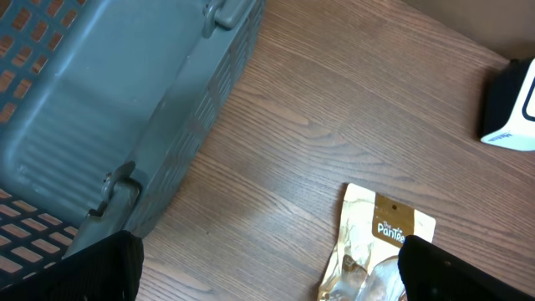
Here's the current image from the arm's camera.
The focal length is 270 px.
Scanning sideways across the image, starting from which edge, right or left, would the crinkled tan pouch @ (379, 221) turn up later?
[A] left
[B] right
[A]
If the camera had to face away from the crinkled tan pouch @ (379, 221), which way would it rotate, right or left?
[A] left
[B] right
[A]
